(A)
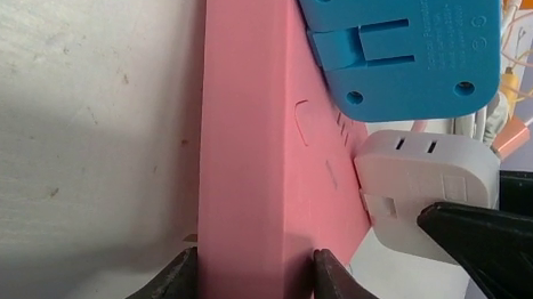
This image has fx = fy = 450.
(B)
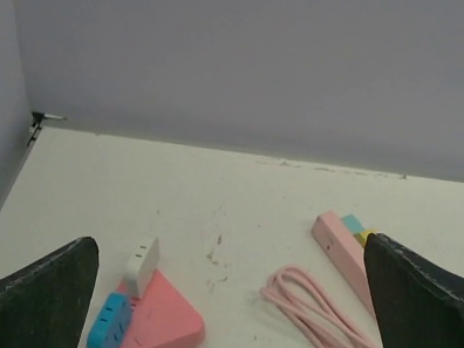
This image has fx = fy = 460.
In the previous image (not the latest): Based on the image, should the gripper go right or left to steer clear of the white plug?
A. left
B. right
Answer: A
